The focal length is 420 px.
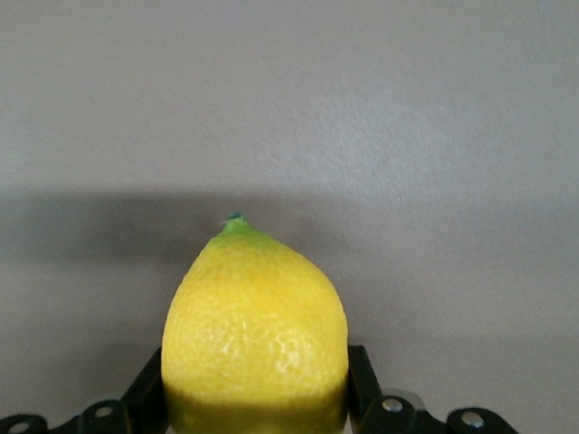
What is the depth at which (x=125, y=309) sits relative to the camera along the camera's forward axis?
0.174 metres

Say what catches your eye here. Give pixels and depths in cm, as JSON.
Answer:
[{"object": "lemon", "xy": [254, 317], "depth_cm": 11.6}]

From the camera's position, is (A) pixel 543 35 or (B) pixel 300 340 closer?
(B) pixel 300 340

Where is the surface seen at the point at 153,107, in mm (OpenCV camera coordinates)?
(-54, -44, 167)

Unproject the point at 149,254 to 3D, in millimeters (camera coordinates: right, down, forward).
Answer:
(-58, 15, 172)

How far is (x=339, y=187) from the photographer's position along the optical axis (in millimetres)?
171

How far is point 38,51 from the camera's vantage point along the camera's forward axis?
0.164m

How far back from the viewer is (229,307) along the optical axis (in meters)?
0.117

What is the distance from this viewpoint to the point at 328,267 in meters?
0.174

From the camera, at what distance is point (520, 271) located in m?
0.175

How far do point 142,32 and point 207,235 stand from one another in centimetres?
8.5

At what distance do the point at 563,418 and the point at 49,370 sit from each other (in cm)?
22.1

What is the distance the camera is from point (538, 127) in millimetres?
170

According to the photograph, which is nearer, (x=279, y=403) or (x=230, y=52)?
(x=279, y=403)

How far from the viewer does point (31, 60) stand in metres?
0.164

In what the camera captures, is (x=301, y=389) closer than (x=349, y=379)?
Yes

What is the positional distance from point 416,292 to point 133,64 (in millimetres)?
148

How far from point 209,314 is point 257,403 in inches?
1.06
